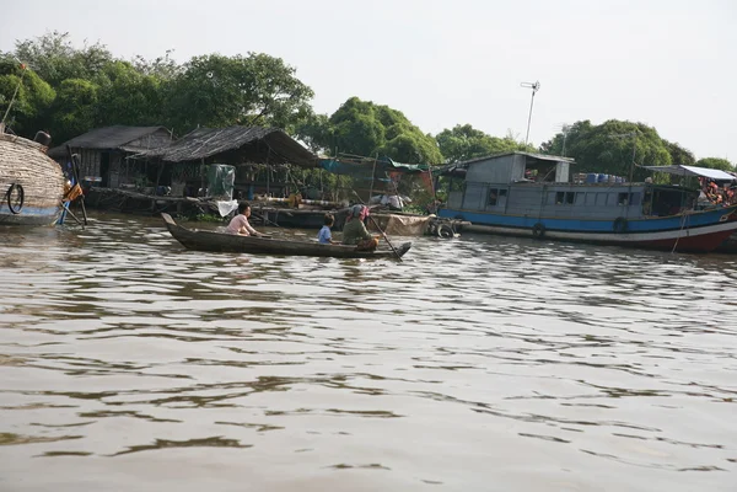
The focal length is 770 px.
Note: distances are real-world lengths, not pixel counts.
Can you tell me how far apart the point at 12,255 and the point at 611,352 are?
912 centimetres

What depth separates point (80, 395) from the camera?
4781 mm

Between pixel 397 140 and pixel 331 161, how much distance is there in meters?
23.5

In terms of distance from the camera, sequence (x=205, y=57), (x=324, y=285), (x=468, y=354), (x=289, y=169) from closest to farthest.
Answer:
(x=468, y=354) → (x=324, y=285) → (x=289, y=169) → (x=205, y=57)

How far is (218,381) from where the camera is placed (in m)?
5.38

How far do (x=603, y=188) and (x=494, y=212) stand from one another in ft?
18.9

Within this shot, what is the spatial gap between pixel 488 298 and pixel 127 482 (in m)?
8.41

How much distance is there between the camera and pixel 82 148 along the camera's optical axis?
36.8 metres

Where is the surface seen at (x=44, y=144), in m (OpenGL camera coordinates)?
(-8.04, 2.52, -19.14)

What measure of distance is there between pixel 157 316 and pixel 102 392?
299 cm

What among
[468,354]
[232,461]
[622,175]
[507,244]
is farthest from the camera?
[622,175]

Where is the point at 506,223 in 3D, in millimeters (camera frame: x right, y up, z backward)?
(6123, 1007, -34156)

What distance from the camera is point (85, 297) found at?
8680 mm

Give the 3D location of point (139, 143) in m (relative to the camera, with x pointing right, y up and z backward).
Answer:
(-10.48, 4.69, -35.25)

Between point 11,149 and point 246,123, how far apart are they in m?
24.7

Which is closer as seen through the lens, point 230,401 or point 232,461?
point 232,461

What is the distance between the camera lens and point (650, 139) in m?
51.8

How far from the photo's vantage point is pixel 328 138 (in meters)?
59.1

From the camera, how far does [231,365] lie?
5.88m

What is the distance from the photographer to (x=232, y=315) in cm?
820

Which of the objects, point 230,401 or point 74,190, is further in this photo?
point 74,190

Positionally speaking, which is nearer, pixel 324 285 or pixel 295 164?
pixel 324 285

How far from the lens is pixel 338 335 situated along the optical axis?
7.57 metres
